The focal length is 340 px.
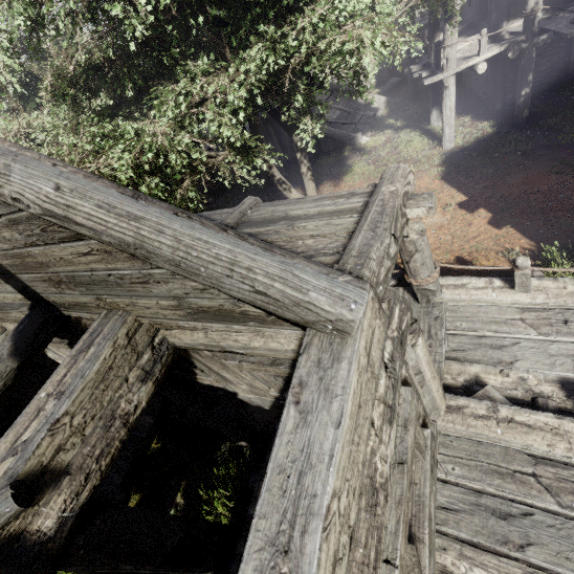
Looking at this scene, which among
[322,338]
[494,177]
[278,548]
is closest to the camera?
[278,548]

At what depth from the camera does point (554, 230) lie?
29.1 ft

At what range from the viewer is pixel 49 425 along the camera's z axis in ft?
9.14

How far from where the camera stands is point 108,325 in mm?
3436

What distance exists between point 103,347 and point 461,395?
14.9 ft

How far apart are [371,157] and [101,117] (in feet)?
38.3

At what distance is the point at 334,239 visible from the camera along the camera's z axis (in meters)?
3.43

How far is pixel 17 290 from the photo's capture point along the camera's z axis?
4.30 metres

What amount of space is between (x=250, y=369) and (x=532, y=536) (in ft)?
10.9

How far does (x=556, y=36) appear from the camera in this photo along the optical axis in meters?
11.0

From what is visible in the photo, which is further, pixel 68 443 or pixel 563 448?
pixel 563 448

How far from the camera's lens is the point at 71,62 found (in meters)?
8.82

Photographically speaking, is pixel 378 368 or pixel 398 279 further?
pixel 398 279

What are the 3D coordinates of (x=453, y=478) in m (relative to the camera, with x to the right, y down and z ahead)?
(1.94, 2.24, 4.10)

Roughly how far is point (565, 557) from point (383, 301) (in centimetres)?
324

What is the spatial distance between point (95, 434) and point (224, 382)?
97.8 inches

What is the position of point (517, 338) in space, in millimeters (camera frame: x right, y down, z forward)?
(3346, 746, 5073)

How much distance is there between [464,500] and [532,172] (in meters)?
10.7

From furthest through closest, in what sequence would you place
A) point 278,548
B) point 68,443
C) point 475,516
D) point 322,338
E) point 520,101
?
point 520,101 → point 475,516 → point 68,443 → point 322,338 → point 278,548

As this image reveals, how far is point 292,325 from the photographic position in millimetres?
2789

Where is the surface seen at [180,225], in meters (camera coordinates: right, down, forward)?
(-0.70, -0.41, 2.16)

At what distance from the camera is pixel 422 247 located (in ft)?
15.6
